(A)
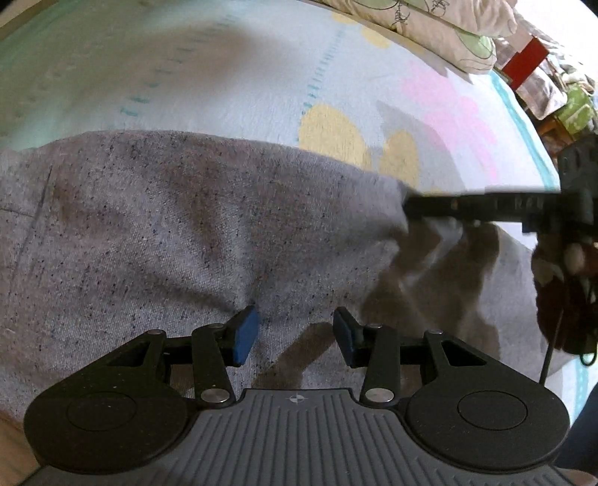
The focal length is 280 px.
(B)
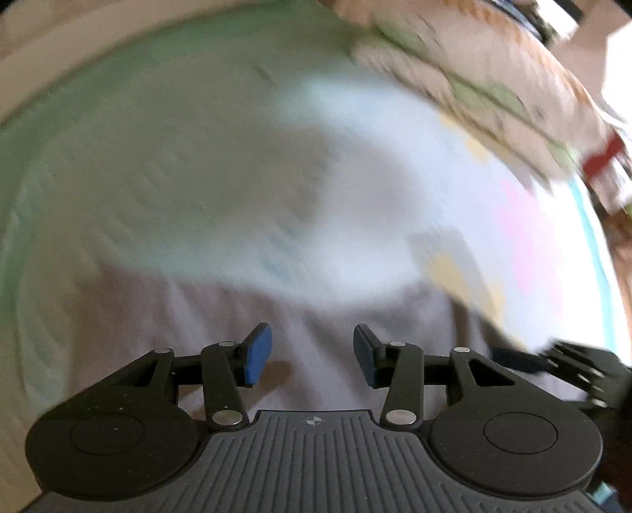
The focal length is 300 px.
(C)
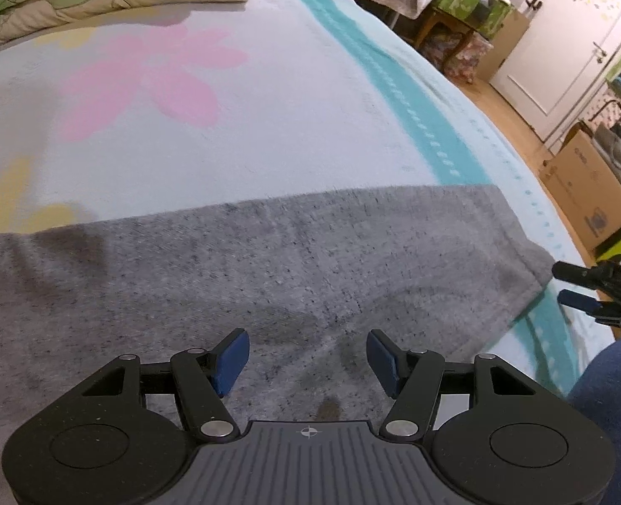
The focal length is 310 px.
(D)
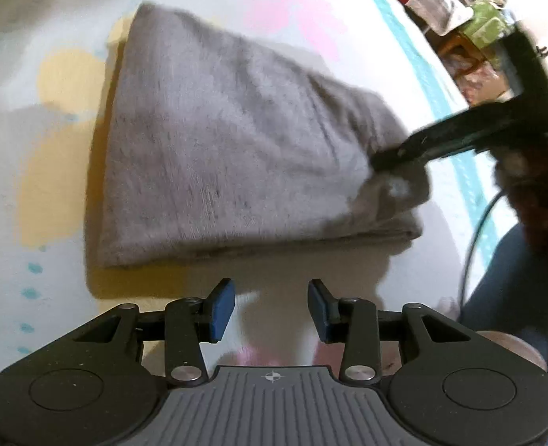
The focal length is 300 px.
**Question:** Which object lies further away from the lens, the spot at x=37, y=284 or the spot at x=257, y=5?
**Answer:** The spot at x=257, y=5.

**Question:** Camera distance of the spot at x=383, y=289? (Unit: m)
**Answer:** 0.253 m.

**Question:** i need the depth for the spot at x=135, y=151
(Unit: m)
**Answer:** 0.143 m.

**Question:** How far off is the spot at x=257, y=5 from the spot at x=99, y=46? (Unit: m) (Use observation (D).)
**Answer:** 0.258 m.

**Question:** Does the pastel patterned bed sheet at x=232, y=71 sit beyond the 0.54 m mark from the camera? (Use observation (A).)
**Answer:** No.

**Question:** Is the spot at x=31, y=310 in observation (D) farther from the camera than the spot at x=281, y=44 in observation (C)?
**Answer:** No.

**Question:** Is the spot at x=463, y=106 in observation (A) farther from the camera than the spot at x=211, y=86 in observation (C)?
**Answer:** Yes.

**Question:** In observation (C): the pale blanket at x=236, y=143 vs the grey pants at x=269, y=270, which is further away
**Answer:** The pale blanket.

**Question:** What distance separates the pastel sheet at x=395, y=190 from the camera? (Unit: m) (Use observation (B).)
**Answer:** 0.322 m.

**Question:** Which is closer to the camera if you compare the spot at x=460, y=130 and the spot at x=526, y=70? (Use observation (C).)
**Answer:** The spot at x=460, y=130.

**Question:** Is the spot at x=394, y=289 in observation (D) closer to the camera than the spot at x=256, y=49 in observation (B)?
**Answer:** Yes.

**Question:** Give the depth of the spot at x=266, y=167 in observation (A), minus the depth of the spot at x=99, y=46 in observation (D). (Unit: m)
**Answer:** -0.059 m.

